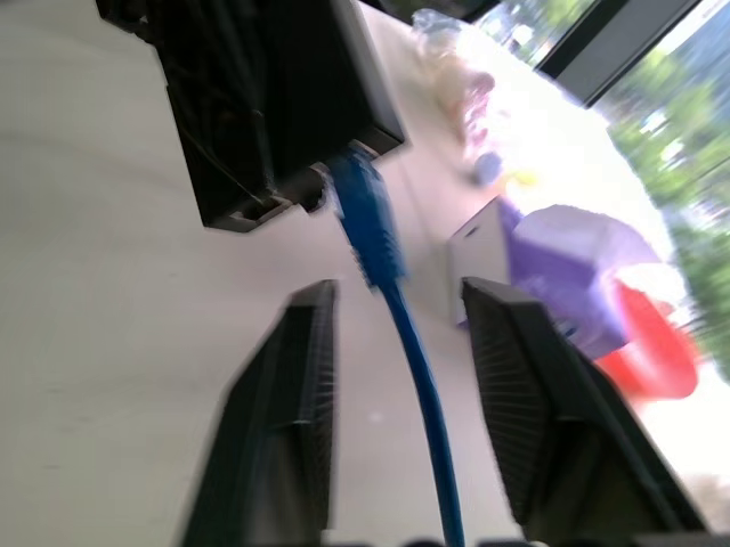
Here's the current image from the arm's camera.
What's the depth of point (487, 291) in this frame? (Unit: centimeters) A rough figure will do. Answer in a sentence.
The estimated depth of point (487, 291) from the camera is 9 cm.

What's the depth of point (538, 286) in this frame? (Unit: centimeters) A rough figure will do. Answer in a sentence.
The estimated depth of point (538, 286) from the camera is 28 cm.

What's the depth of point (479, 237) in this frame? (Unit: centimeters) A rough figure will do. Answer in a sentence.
The estimated depth of point (479, 237) from the camera is 31 cm.

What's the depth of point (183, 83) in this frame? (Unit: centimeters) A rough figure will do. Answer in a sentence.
The estimated depth of point (183, 83) from the camera is 10 cm.

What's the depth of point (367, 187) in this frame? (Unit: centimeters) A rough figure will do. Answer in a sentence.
The estimated depth of point (367, 187) from the camera is 9 cm.

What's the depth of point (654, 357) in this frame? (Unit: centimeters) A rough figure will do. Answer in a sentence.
The estimated depth of point (654, 357) from the camera is 43 cm.

